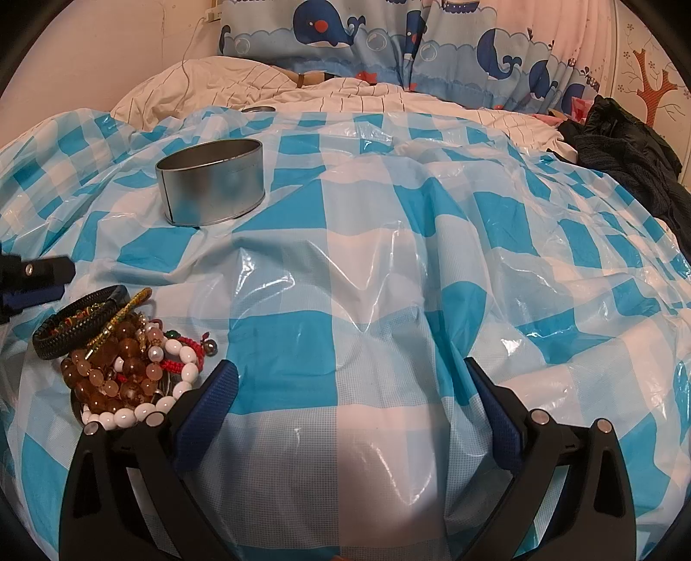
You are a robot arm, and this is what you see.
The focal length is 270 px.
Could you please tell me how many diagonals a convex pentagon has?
A convex pentagon has five diagonals.
Find the distance between the point at (219, 102) and the camera. (Unit: centimetres)
58.4
From where the camera stands, is the crinkled plastic sheet at (388, 268) or the point at (427, 468) closer?
point at (427, 468)
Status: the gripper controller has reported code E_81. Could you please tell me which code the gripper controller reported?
The gripper controller reported code E_81.
Find the real distance, not the image one, between the point at (427, 468) and the point at (385, 90). (Unit: centimetres)
95.5
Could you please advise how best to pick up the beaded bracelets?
Gently, without pulling the strands
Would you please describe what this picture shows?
A gripper is held over a shiny checked sheet with a pile of beaded bracelets and a round metal ring-shaped item on it, with pale bedding, a dark garment and a whale-patterned curtain behind.
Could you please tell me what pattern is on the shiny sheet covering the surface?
Blue and white checks
